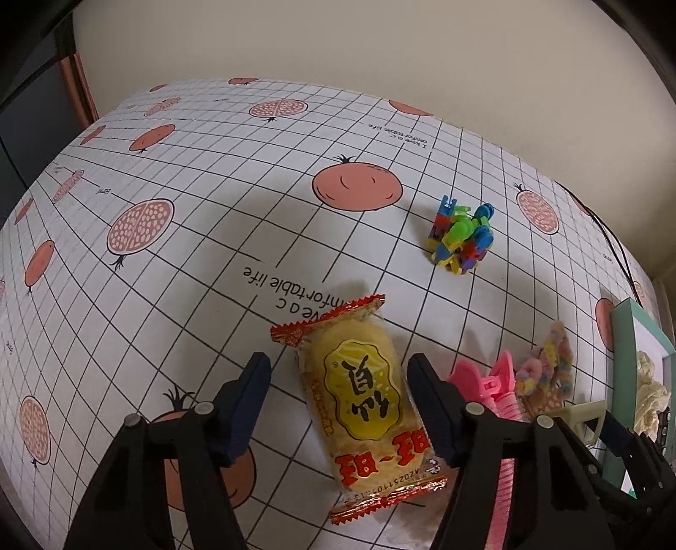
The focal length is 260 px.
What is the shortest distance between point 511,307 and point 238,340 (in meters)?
0.17

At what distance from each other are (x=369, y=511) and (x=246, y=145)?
0.945ft

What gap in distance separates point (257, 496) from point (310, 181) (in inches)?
8.20

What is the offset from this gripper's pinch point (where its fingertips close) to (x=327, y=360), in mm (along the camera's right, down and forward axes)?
(-4, -5, -24)

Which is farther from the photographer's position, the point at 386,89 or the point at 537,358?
the point at 386,89

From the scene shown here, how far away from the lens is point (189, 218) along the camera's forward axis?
0.542 ft

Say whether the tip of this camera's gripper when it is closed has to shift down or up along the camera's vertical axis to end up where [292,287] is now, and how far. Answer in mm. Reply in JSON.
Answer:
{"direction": "up", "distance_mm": 37}

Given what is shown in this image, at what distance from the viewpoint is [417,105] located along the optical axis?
32.1 cm

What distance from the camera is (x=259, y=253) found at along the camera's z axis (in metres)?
0.15

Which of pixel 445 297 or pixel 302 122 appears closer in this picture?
pixel 445 297

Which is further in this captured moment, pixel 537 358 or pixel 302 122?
pixel 302 122

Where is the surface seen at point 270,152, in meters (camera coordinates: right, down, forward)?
(-0.060, -0.126, 0.206)

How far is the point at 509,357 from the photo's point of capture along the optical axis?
106 millimetres

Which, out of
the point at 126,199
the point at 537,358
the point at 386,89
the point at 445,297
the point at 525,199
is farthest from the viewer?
the point at 386,89

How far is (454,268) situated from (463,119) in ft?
1.06

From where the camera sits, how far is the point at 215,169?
0.633ft

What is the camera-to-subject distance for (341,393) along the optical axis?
101 mm

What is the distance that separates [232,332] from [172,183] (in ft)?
0.52

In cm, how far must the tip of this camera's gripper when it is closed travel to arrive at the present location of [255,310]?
5.1

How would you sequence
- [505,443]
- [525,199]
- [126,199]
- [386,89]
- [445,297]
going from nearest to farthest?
[505,443] → [445,297] → [126,199] → [525,199] → [386,89]

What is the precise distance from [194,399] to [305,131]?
0.25 meters

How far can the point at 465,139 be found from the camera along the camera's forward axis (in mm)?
253

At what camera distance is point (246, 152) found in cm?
20.5

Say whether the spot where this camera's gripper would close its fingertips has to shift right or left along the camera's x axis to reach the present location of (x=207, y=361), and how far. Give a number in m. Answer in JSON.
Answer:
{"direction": "left", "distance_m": 0.068}

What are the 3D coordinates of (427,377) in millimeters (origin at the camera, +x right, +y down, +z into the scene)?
(34, 32, 90)

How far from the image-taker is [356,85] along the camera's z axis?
323 mm

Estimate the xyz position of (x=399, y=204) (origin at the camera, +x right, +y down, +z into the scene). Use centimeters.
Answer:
(4.6, -6.4, 18.3)
